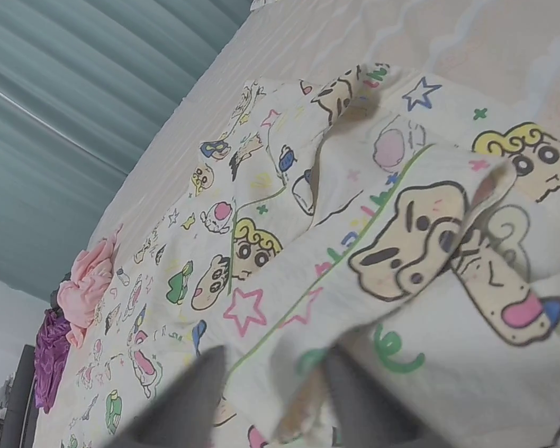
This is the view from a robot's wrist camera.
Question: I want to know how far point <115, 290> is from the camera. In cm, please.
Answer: 41.8 cm.

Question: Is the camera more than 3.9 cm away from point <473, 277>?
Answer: Yes.

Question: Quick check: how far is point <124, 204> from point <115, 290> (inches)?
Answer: 24.3 in.

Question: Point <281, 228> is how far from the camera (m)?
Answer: 0.179 m.

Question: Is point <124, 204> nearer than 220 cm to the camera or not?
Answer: Yes.

